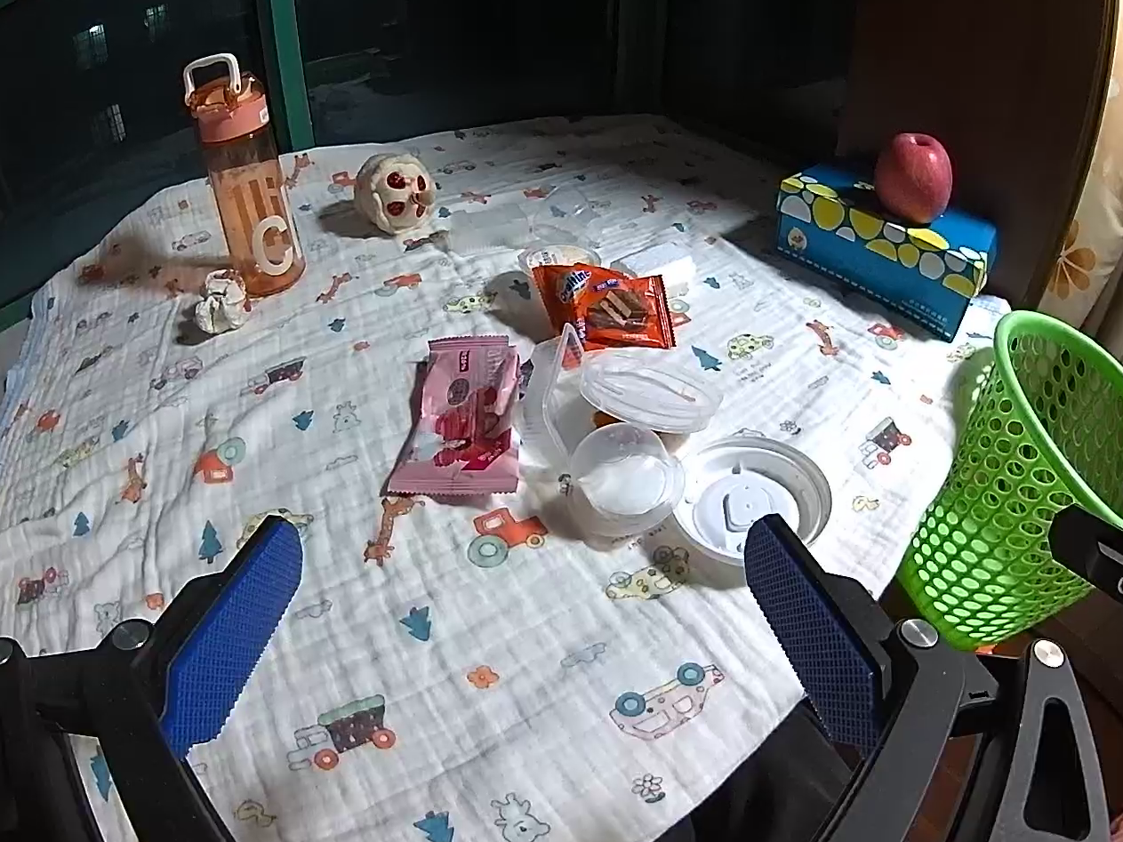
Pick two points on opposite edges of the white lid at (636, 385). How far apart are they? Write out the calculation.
Physical size: about 9.8 cm
Edges: (581, 368), (716, 410)
Size in the image = sqrt((716 - 581)^2 + (410 - 368)^2) = 141 px
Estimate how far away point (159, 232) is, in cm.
58.2
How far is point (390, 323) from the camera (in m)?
0.452
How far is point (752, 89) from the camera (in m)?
0.753
